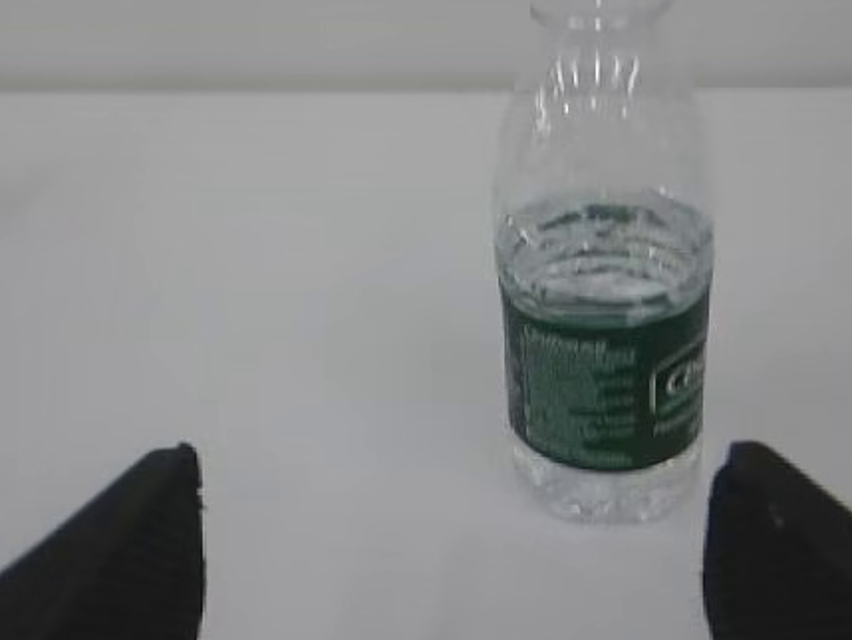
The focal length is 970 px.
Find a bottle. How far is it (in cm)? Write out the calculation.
Location: (602, 209)
Edges: (495, 223), (711, 223)
Apparent size = 711 - 495 = 216 px
Physical size ~ 5.8 cm
Depth = focal length * physical size / apparent size = 970 * 5.8 / 216 = 26.0 cm
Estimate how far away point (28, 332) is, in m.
0.414
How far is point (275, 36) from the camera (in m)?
0.607
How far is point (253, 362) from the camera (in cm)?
38.3
